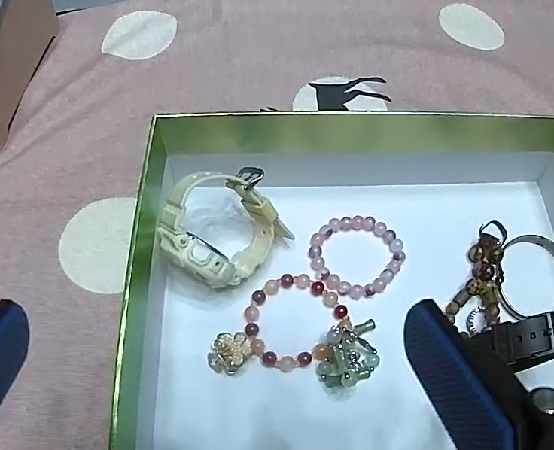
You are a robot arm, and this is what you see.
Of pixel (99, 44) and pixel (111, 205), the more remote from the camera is pixel (99, 44).
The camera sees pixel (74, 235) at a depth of 28.2cm.
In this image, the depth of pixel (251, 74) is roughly 35.7cm.
